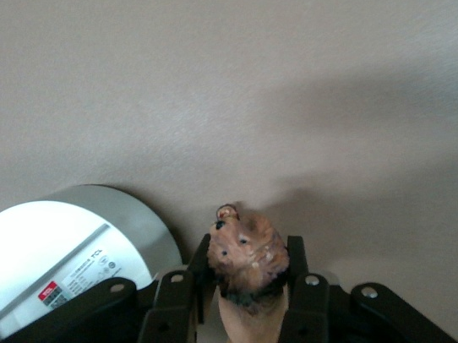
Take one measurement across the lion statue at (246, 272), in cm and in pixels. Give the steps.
True span ≈ 2.8 cm
Edges: (214, 272), (286, 272)
Span in pixels = 286 - 214 = 72 px
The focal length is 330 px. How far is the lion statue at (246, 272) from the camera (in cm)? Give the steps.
Distance = focal length * true span / span in pixels = 330 * 2.8 / 72 = 12.8 cm
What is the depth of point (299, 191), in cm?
19.1
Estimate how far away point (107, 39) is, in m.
0.19
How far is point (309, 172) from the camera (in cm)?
19.0
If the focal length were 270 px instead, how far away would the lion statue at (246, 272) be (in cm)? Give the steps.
Distance = focal length * true span / span in pixels = 270 * 2.8 / 72 = 10.5 cm
